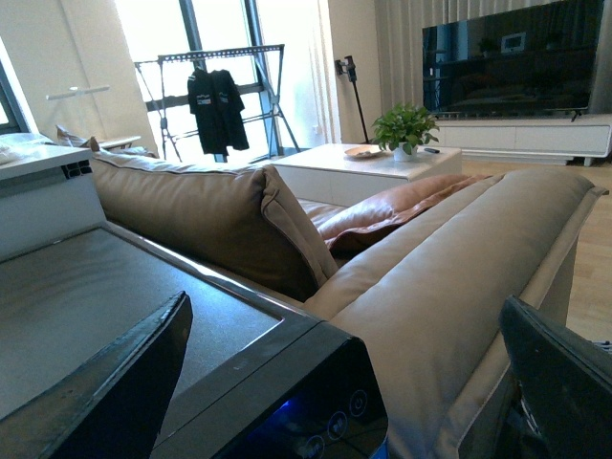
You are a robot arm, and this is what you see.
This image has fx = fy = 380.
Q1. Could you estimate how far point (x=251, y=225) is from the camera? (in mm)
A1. 657

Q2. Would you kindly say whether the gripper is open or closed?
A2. The gripper is open, with its two dark fingers spread wide apart.

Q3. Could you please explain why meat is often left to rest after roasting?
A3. Resting lets the juices settle back through the meat, so less is lost when it is carved.

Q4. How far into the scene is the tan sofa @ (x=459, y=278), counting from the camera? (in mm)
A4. 568

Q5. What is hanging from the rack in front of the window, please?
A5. Dark clothing

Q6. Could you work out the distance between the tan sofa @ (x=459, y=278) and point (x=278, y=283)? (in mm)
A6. 320

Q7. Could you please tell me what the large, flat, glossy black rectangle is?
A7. It is a television.

